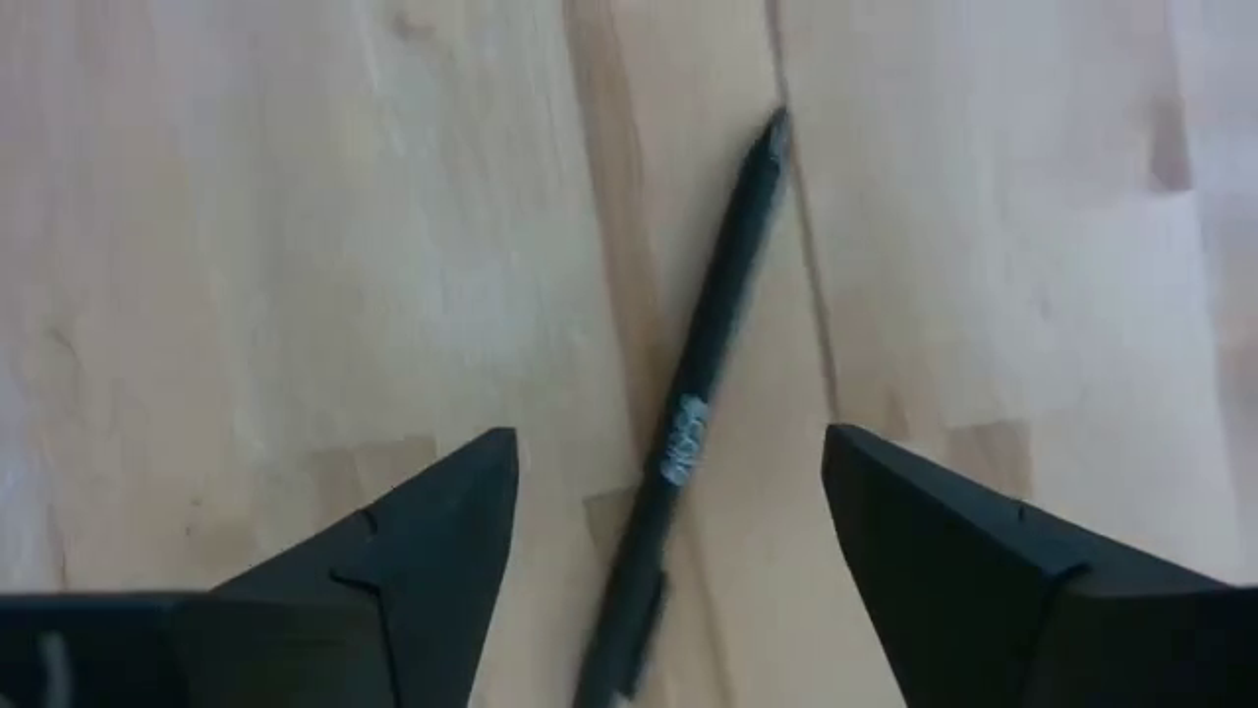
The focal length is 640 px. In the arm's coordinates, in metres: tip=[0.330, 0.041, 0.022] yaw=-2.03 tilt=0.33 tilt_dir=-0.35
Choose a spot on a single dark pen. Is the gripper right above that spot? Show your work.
Single dark pen: at (700, 412)
Going straight down, the gripper lands at: (680, 436)
Error right in the picture ≈ 0.004 m
Error up in the picture ≈ 0.004 m
Picture right, in the arm's axes = (cos(yaw), sin(yaw)) = (cos(-2.03), sin(-2.03)) = (-0.443, -0.896)
Picture up, in the arm's axes = (-sin(yaw), cos(yaw)) = (0.896, -0.443)
Move = error right × picture right + error up × picture up = 0.004 × (-0.443, -0.896) + 0.004 × (0.896, -0.443) = (0.002, -0.005) m
Target = tip + move = (0.330, 0.041) + (0.002, -0.005) = (0.332, 0.036) m
Length of the move = √(0.002² + (-0.005)²) = 0.005 m
Lined up (within 0.02 m)? 0.005 < 0.02, so yes
